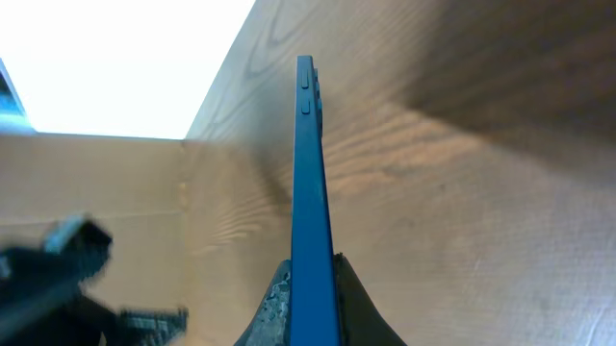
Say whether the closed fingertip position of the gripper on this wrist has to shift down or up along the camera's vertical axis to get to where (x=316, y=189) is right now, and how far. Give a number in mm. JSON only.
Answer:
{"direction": "up", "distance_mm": 30}

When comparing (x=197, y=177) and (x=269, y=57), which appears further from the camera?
(x=197, y=177)

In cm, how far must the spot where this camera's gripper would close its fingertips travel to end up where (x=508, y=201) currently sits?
14.0

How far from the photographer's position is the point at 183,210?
2.906ft

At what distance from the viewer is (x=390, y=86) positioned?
0.817 ft

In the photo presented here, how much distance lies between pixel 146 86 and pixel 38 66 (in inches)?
7.01

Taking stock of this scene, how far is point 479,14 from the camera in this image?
189 millimetres

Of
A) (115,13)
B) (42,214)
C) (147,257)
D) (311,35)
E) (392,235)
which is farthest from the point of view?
(147,257)

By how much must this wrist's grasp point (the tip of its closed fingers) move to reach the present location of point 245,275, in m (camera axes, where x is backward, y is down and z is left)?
(-0.402, 0.131, 0.094)

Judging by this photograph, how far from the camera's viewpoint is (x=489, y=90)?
18.4 cm

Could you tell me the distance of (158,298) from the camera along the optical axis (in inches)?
31.34

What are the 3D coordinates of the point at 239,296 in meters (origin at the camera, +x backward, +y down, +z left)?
(-0.524, 0.211, 0.111)

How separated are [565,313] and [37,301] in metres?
0.294

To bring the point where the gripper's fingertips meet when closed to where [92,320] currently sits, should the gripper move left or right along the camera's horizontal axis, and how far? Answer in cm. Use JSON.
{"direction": "left", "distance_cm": 17.8}

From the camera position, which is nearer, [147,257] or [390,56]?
[390,56]

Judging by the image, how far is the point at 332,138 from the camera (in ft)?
1.026

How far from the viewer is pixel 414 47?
23.0 cm

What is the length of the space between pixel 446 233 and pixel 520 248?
0.045 meters

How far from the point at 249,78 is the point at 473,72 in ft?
1.225

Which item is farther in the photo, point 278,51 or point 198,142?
point 198,142

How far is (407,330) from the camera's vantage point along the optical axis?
0.757 ft

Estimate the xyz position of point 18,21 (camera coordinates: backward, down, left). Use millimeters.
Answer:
(-470, -228, 433)

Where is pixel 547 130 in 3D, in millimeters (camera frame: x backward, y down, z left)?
(-159, -21, -124)

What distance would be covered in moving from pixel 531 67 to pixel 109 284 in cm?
89.3

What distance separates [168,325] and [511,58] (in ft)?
1.044

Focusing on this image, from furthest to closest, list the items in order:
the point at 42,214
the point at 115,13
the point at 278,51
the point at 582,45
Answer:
the point at 42,214
the point at 115,13
the point at 278,51
the point at 582,45

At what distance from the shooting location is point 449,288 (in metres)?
0.203
